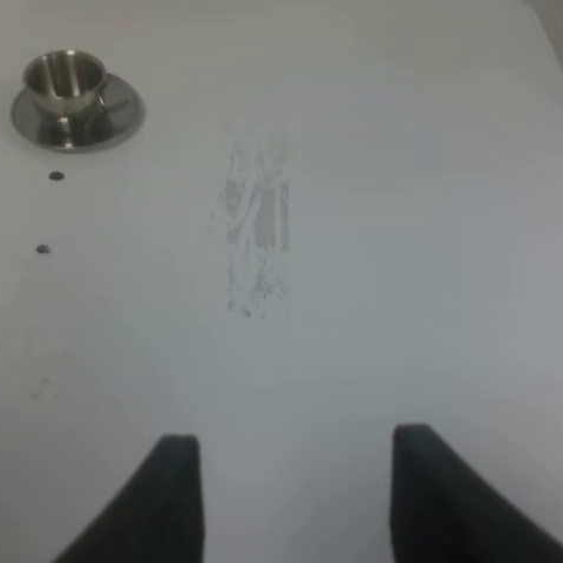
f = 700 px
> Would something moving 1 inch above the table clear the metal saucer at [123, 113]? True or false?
true
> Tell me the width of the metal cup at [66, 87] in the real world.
roughly 2.3 inches
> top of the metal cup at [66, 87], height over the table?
roughly 1.6 inches
